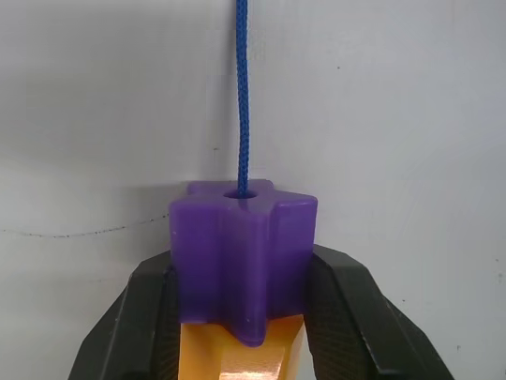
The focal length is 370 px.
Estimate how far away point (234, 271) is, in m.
0.078
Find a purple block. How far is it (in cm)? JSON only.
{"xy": [240, 250], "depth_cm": 7.5}
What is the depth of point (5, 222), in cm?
10.7
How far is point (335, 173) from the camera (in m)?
0.105
